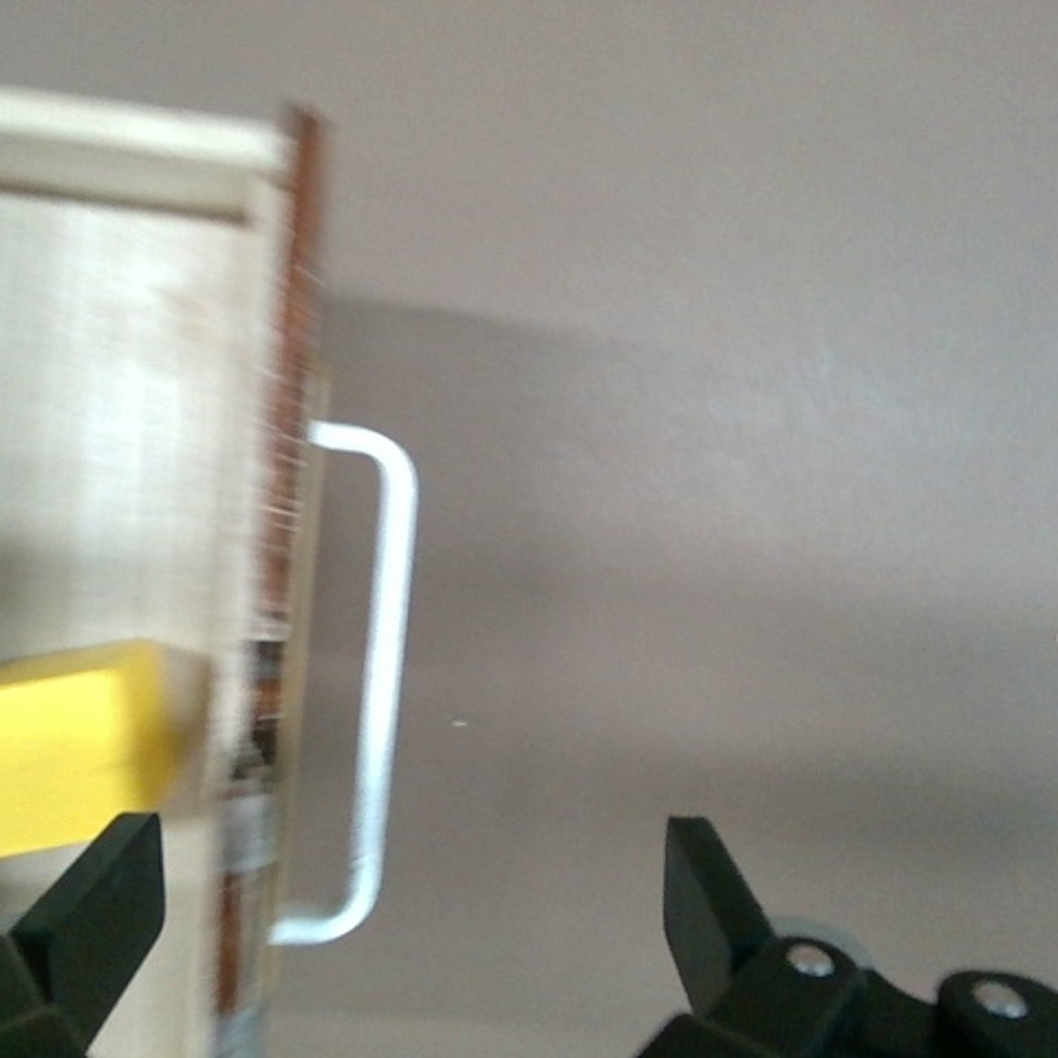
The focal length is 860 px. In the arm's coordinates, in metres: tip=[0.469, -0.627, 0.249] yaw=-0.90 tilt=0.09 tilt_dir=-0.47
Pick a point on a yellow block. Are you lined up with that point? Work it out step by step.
Yellow block: pixel (56, 743)
Spot straight below the gripper: (407, 638)
Offset right in the image ≈ -0.099 m
Offset up in the image ≈ 0.004 m
Image right, in the arm's axes = (cos(yaw), sin(yaw)) = (cos(-0.90), sin(-0.90)) = (0.622, -0.783)
Image up, in the arm's axes = (-sin(yaw), cos(yaw)) = (0.783, 0.622)
Move = offset right × image right + offset up × image up = -0.099 × (0.622, -0.783) + 0.004 × (0.783, 0.622) = (-0.058, 0.080) m
Goal = tip + move = (0.469, -0.627) + (-0.058, 0.080) = (0.411, -0.547) m
Length of the move = √((-0.058)² + 0.080²) = 0.099 m
Lined up (within 0.02 m)? 0.099 ≥ 0.02, so no
